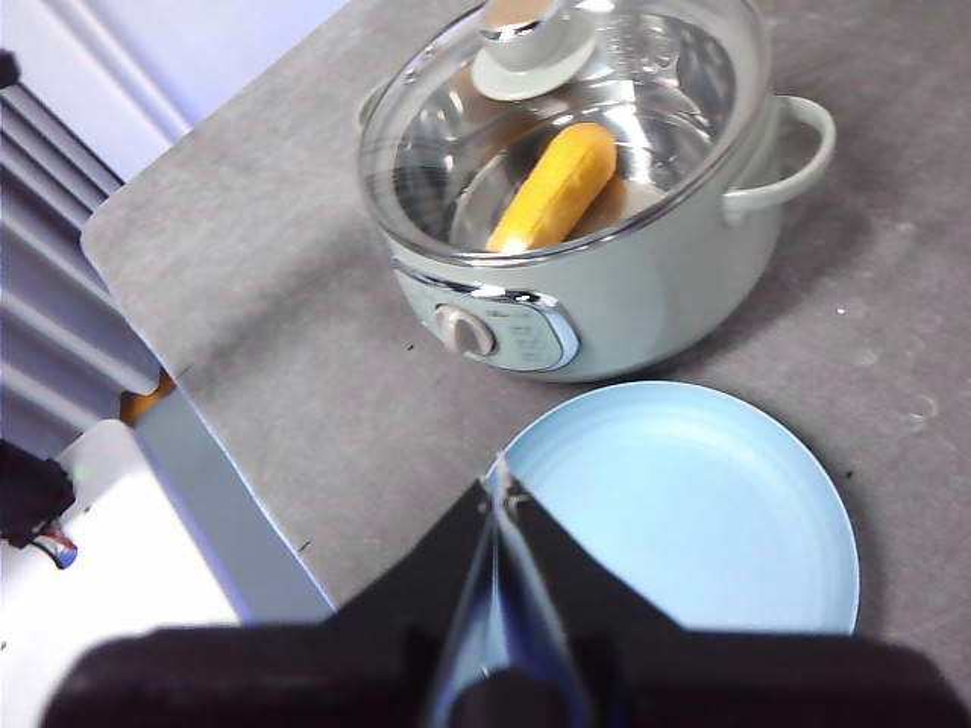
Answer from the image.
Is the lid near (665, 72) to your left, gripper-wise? nope
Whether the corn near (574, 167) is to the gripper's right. yep
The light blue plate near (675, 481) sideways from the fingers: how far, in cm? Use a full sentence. The arm's lateral step to align the jaws with the light blue plate near (675, 481) is 10.0 cm to the right.
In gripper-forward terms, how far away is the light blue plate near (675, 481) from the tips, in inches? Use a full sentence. For the fingertips to be even with the light blue plate near (675, 481), the arm must advance 8.6 in.
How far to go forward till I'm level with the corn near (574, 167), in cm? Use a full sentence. Measured along the approach axis, the fingertips are short of the corn near (574, 167) by 33.2 cm.
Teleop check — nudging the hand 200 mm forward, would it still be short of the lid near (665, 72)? yep
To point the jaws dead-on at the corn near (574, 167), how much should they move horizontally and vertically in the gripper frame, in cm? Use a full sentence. Aligning the claw with the corn near (574, 167) in gripper coordinates takes 4.9 cm to the right and 3.1 cm up.
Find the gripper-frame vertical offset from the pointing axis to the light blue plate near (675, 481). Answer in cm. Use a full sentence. The up/down offset of the light blue plate near (675, 481) from the tool axis, in gripper coordinates, is 12.9 cm down.
